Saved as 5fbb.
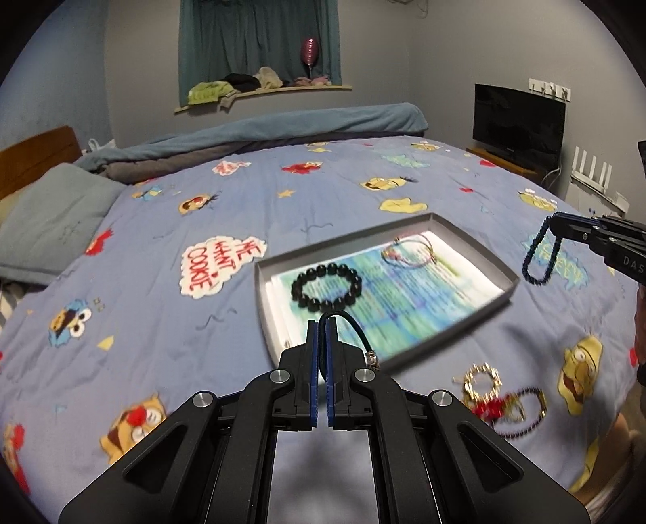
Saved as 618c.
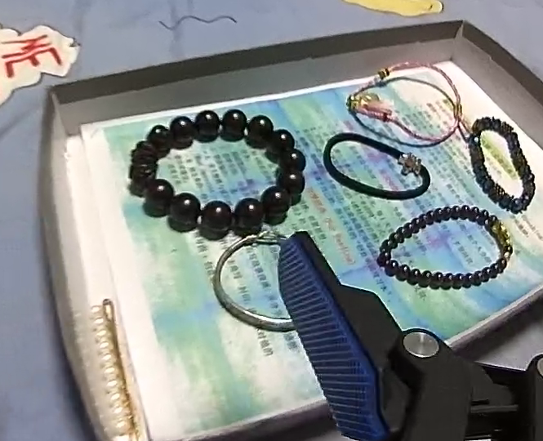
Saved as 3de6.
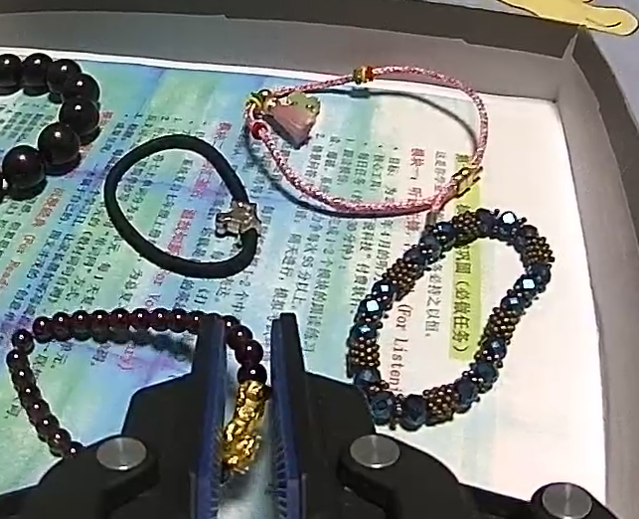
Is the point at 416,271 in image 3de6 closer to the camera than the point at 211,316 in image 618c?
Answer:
Yep.
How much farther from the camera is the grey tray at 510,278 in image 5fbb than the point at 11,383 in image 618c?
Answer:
3 in.
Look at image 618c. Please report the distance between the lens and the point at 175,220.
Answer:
9 in.
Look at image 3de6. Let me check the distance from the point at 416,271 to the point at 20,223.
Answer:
5 in.
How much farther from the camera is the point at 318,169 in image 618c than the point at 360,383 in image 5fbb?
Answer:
8 in.
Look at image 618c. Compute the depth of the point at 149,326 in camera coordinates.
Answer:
8 in.
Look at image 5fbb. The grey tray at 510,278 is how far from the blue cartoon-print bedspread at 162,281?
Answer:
20 in.
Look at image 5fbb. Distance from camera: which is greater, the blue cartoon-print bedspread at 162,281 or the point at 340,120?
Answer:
The point at 340,120.
